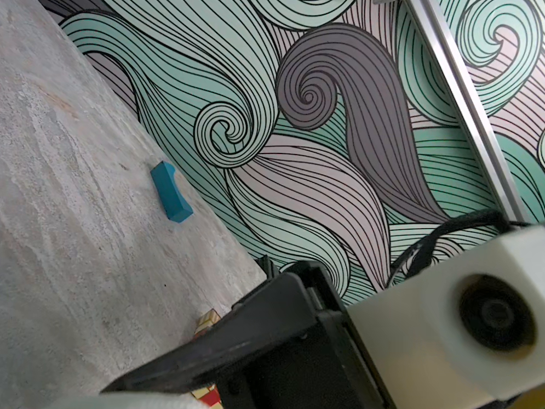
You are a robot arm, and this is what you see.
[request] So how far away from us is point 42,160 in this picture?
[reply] roughly 31.3 cm
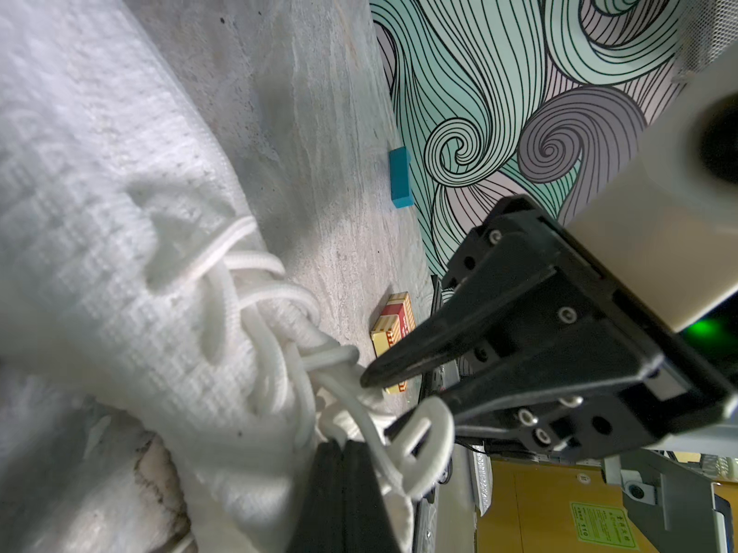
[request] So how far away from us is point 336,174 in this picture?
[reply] roughly 27.6 cm
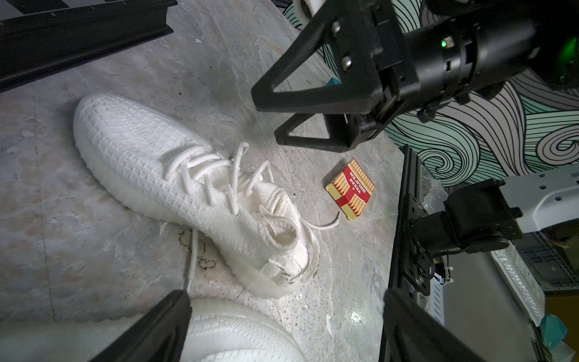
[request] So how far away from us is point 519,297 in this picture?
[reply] roughly 56.9 cm
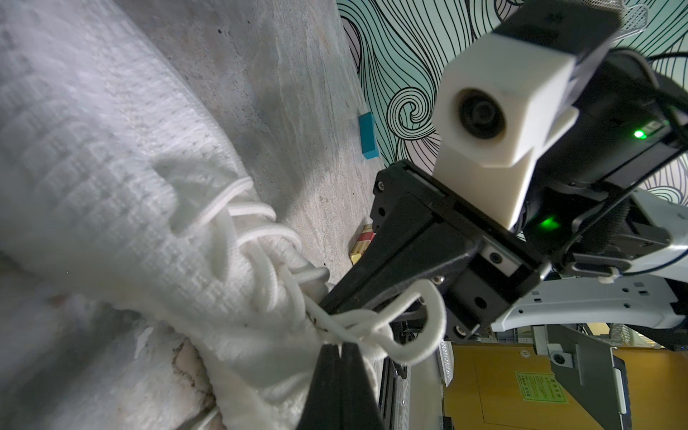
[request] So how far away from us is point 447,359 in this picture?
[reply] roughly 79.3 cm
